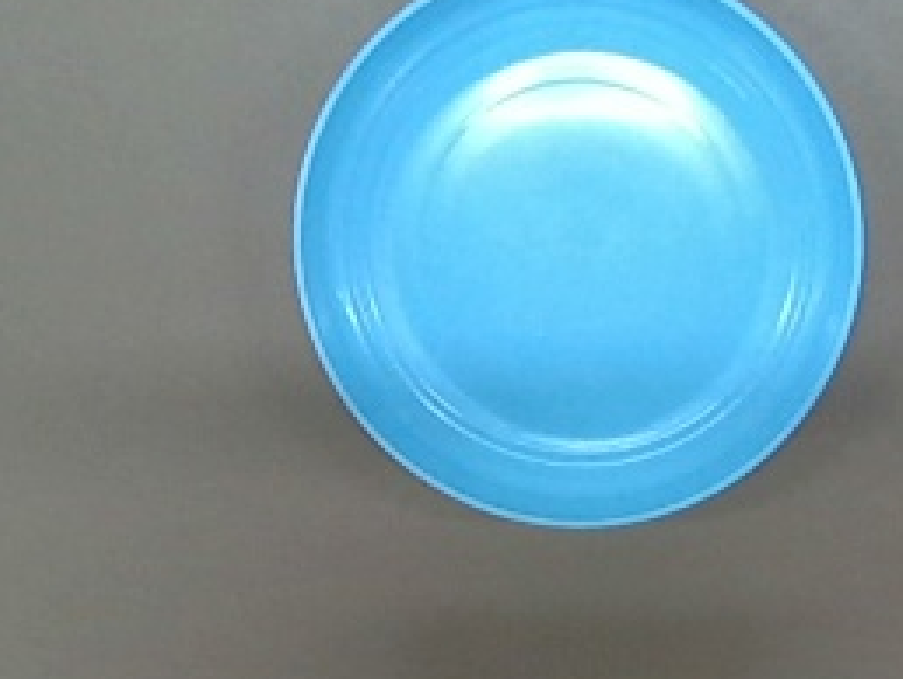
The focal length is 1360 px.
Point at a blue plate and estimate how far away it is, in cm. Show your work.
Pixel: (582, 218)
Edge pixels: (376, 36), (779, 440)
Apparent span = sqrt((779 - 376)^2 + (440 - 36)^2) = 571 px
True span ≈ 19.7 cm
Distance = focal length * true span / apparent span = 1360 * 19.7 / 571 = 46.9 cm
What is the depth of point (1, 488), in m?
0.52
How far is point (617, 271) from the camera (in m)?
0.49
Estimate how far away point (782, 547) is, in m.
0.53
